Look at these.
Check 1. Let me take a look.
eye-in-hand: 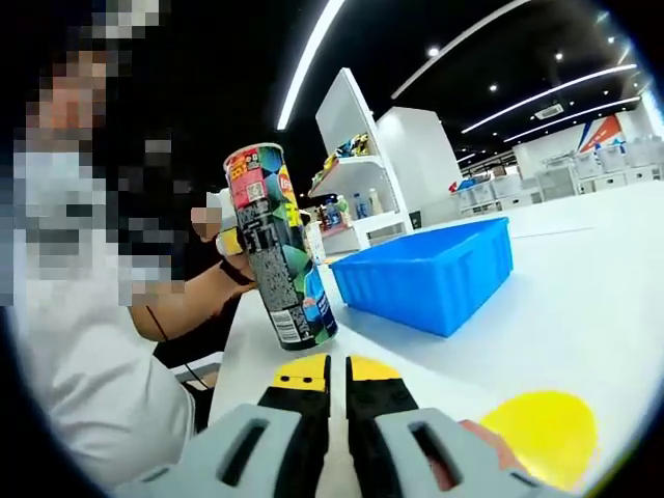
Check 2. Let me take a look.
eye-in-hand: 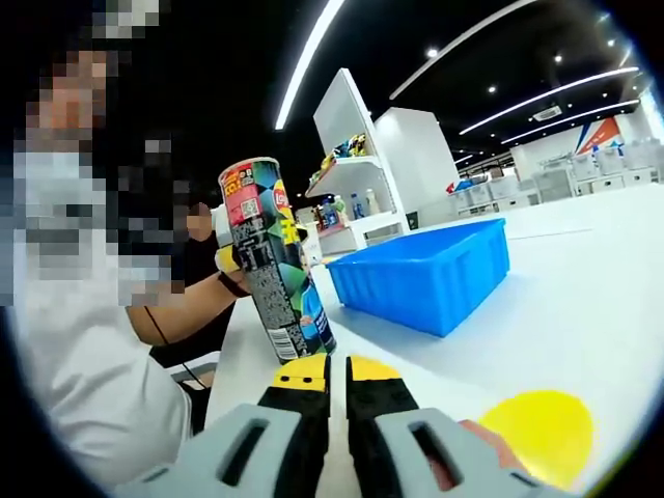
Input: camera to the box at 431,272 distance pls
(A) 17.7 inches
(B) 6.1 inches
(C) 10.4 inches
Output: (B) 6.1 inches
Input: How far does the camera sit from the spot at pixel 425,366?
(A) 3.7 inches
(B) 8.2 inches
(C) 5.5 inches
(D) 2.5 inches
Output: (C) 5.5 inches
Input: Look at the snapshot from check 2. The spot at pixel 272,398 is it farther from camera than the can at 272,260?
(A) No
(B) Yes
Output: (A) No
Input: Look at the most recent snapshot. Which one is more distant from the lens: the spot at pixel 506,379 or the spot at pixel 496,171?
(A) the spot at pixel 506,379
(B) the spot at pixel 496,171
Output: (B) the spot at pixel 496,171
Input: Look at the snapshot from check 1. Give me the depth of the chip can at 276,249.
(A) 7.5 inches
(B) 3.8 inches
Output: (A) 7.5 inches
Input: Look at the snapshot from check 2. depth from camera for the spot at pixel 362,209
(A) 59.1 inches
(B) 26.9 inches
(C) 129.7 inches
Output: (A) 59.1 inches
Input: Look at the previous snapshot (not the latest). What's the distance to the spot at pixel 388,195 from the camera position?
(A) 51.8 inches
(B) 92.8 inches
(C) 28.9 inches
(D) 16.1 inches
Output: (A) 51.8 inches
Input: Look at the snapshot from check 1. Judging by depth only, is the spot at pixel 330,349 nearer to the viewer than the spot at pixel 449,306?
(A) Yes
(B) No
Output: (B) No
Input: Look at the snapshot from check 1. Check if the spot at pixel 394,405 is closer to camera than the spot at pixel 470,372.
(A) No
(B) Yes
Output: (B) Yes
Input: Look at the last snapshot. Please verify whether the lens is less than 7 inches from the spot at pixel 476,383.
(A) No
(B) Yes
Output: (B) Yes
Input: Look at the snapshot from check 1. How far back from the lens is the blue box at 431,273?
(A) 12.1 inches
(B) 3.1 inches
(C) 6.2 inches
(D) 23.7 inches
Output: (C) 6.2 inches
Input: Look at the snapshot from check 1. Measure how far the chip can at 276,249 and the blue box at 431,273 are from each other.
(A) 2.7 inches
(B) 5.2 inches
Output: (B) 5.2 inches
